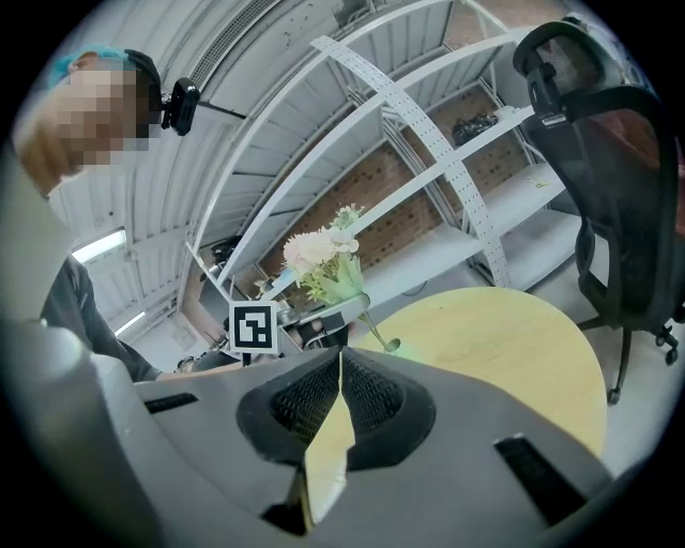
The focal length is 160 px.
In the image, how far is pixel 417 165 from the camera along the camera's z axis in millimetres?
1035

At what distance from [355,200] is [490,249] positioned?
1.069m

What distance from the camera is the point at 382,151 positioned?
3.664 feet

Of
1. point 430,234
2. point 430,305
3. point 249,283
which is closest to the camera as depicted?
point 430,305

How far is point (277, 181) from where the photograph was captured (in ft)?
4.535

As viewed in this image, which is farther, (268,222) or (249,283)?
(249,283)

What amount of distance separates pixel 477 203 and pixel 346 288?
0.798m

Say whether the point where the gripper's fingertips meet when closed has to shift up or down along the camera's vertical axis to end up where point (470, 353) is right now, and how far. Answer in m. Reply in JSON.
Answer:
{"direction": "down", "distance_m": 0.102}

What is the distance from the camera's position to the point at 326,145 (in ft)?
2.139

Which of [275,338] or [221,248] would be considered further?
[221,248]

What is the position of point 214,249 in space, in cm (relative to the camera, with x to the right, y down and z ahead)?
(-109.3, -17.7, 116.6)

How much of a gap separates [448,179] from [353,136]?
530mm

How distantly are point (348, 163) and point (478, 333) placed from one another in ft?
4.218

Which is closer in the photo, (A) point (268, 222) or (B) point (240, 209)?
(A) point (268, 222)

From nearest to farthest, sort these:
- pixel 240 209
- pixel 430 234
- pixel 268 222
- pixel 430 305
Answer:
pixel 430 305 → pixel 268 222 → pixel 430 234 → pixel 240 209

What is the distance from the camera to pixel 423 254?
39.76 inches

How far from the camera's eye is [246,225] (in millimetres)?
1685

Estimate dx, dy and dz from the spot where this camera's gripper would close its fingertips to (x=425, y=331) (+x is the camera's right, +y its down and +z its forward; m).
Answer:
(0.215, 0.099, 0.259)

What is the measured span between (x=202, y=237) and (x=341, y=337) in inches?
63.98

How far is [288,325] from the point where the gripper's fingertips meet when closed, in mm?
101

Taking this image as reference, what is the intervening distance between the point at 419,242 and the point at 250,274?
78.76 inches

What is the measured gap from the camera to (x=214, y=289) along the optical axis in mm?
1738

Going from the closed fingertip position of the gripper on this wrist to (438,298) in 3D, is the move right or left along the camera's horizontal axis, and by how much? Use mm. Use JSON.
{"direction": "right", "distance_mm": 285}

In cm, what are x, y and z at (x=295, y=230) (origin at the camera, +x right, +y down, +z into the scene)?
(-47.8, -41.0, 159.8)

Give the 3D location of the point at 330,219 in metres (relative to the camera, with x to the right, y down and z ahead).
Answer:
(-0.114, -0.473, 1.466)

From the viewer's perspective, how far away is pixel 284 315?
196mm

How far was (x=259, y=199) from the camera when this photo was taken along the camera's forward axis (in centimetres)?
148.5
